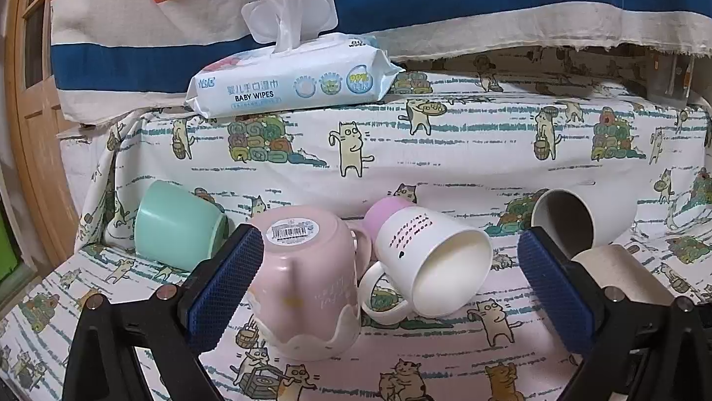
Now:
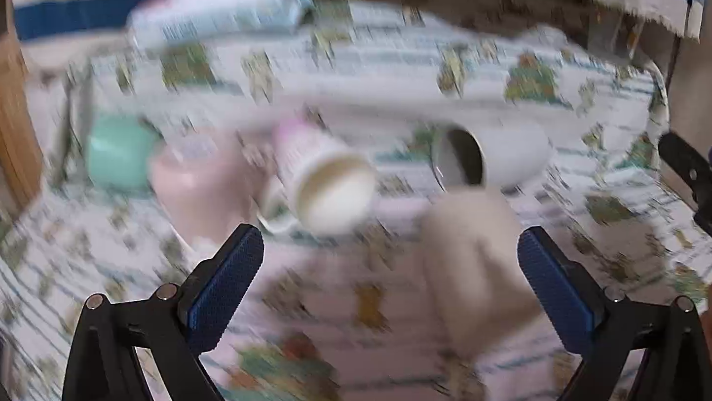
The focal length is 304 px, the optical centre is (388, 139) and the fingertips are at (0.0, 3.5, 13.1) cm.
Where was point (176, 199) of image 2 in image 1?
[268, 288]
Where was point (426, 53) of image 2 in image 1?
[520, 118]
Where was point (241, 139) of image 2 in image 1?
[341, 218]
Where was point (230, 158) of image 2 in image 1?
[341, 239]
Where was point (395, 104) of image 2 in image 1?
[492, 173]
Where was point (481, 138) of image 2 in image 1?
[585, 198]
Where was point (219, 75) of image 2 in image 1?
[298, 146]
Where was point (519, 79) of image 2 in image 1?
[601, 136]
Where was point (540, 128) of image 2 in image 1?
[625, 181]
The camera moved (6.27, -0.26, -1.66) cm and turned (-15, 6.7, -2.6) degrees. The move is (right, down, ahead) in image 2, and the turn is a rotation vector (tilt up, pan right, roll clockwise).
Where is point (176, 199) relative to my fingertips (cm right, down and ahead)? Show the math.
In image 1: (268, 288)
Lens distortion: too large to triangulate
Depth by eye ≈ 17.5 cm
Right of the camera ≈ -15.0 cm
Down from the camera ≈ 4.3 cm
Offset = (right, down, depth) - fingertips = (-15.0, 4.3, 17.5) - (0.0, 3.5, 13.1) = (-15.0, 0.8, 4.4) cm
Is that point where the fingertips would close? no
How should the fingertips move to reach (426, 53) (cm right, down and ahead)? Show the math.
In image 1: (520, 118)
Lens distortion: too large to triangulate
Depth by eye ≈ 30.1 cm
Right of the camera ≈ 3.9 cm
Down from the camera ≈ -8.8 cm
Offset = (right, down, depth) - fingertips = (3.9, -8.8, 30.1) - (0.0, 3.5, 13.1) = (3.9, -12.3, 17.0) cm
Is that point where the fingertips would close? no
